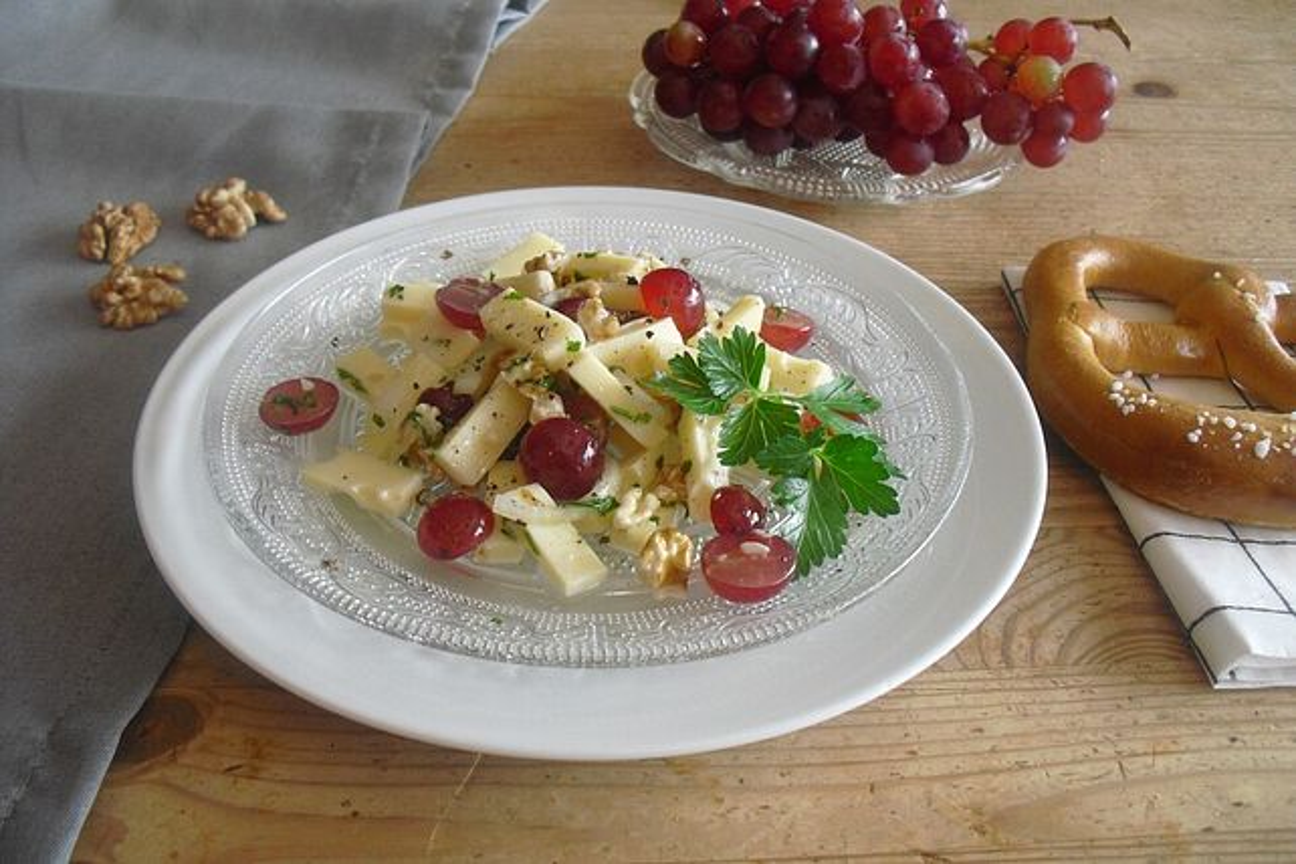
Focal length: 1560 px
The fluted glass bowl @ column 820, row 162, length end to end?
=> 5.8 in
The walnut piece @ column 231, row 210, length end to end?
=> 1.4 in
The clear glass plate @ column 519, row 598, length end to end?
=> 8.4 in
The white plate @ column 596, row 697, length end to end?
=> 8.7 in
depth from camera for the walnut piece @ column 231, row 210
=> 23.1 in
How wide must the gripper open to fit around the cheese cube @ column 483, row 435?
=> 0.6 in
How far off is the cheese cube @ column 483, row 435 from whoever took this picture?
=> 17.5 in
